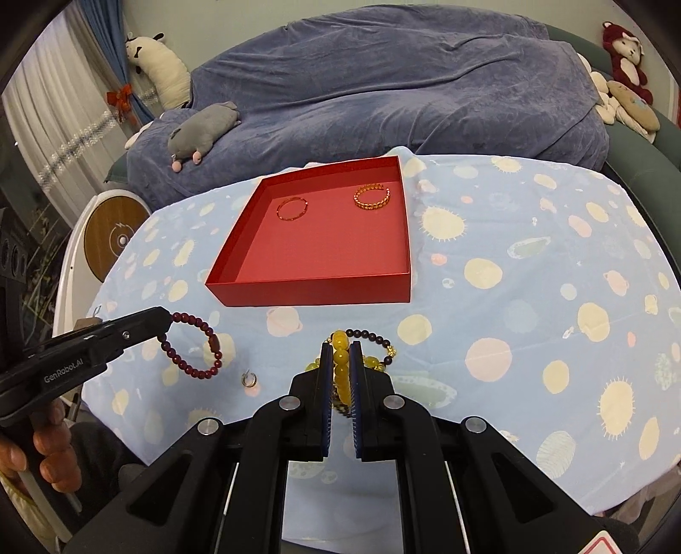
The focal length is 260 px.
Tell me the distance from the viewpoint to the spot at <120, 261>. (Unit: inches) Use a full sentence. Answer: In camera coordinates, the spot at <120, 261> has a depth of 21.2 inches.
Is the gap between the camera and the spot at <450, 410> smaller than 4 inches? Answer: no
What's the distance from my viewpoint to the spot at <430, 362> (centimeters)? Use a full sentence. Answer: The spot at <430, 362> lies at roughly 23.4 centimeters from the camera.
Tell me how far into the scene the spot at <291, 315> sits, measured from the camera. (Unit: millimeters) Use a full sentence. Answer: The spot at <291, 315> appears at a camera distance of 303 millimeters.
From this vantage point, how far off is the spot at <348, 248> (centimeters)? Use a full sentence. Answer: The distance from the camera to the spot at <348, 248> is 34.7 centimeters.
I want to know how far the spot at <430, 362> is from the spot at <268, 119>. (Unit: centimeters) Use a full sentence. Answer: A string stretched from the spot at <430, 362> to the spot at <268, 119> would measure 128.8 centimeters.
